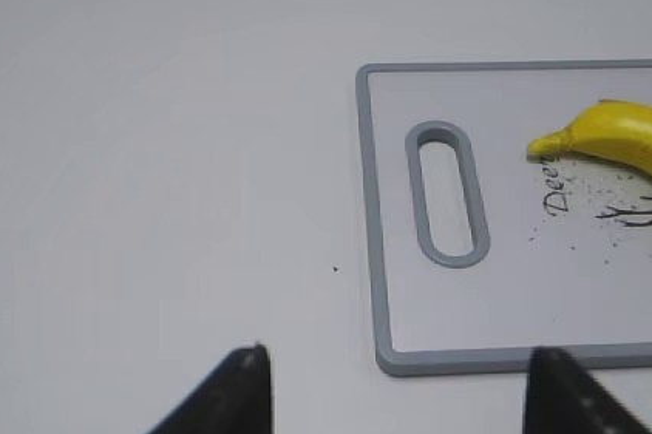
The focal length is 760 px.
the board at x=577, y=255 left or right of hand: Right.
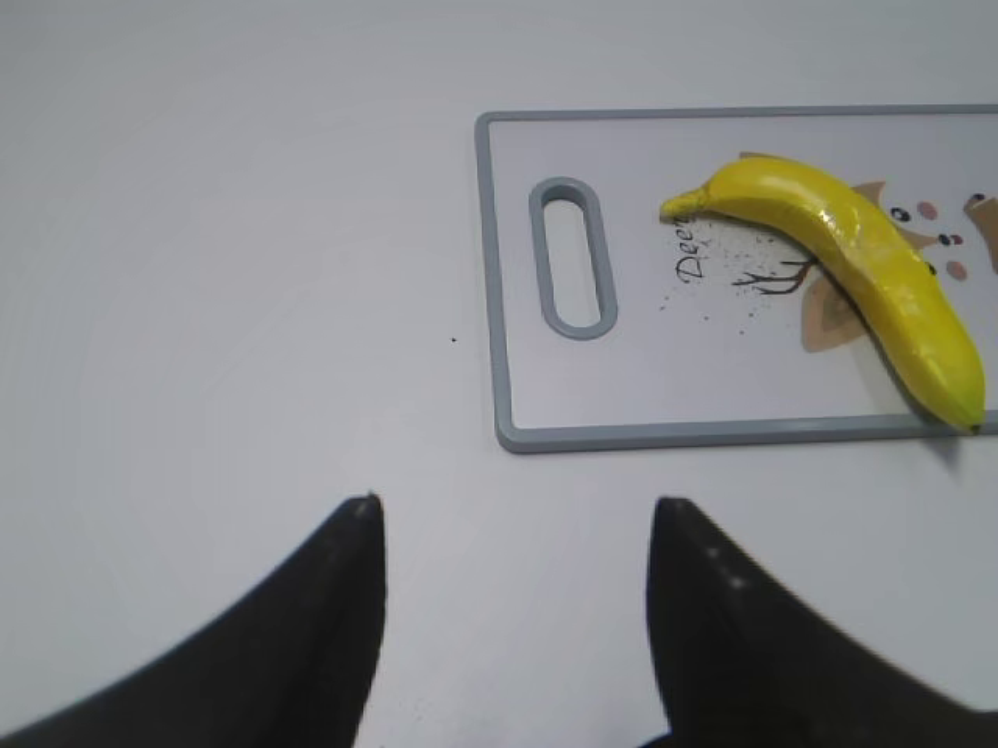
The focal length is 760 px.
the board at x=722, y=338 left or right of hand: Right.
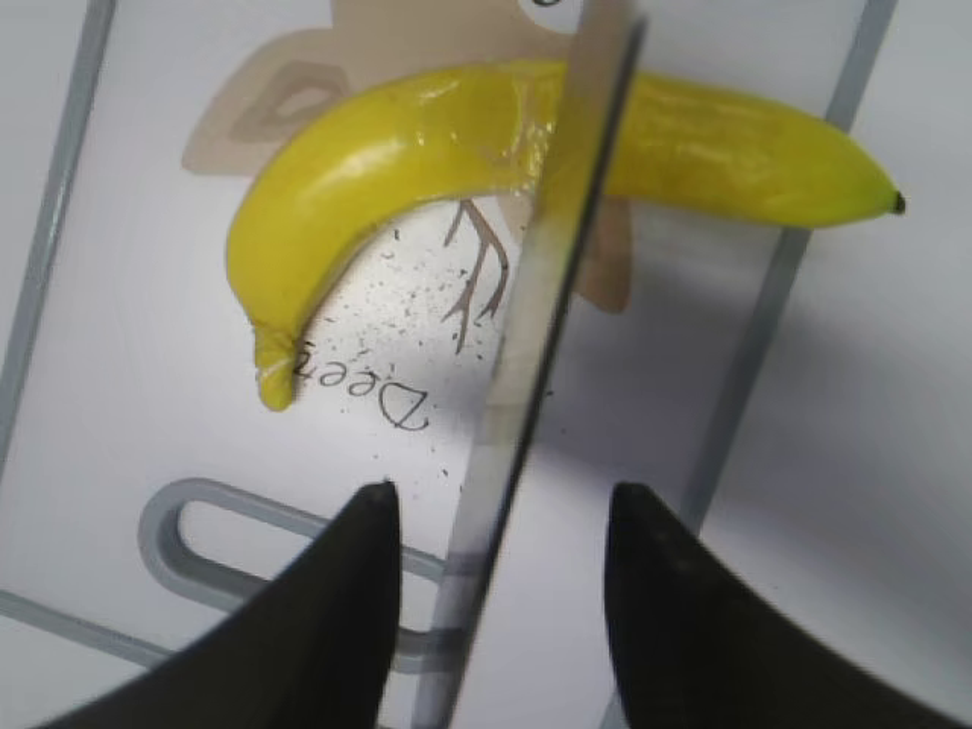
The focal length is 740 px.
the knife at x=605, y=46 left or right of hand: Right.
